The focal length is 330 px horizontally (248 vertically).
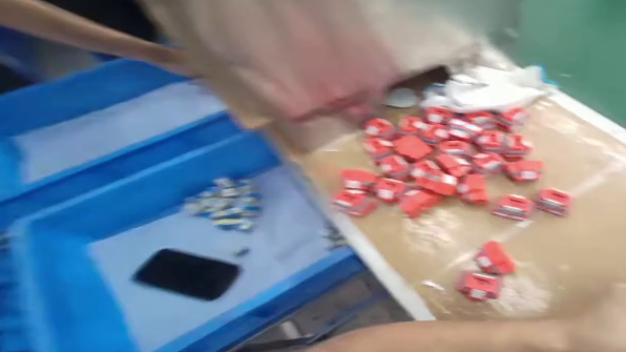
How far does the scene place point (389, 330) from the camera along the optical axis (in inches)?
11.02

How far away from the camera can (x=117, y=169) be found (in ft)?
2.665

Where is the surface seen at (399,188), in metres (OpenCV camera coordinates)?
(0.101, 0.020, 0.401)

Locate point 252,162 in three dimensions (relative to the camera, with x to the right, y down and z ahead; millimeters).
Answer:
(-110, -37, 801)

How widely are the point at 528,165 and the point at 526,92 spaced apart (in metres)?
0.181

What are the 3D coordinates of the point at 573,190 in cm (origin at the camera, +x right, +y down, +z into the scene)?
(31.4, 2.3, 33.1)

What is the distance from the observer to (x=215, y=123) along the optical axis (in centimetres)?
79.1

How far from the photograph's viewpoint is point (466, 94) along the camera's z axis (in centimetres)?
43.2

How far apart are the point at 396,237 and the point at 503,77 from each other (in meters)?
0.361

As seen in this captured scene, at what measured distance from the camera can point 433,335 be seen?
0.258 metres

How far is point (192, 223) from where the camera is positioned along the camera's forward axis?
80.4cm

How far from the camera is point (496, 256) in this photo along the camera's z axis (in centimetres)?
29.7

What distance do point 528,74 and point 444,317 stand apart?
471 millimetres

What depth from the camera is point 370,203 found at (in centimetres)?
42.1

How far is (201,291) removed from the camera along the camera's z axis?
0.698 meters
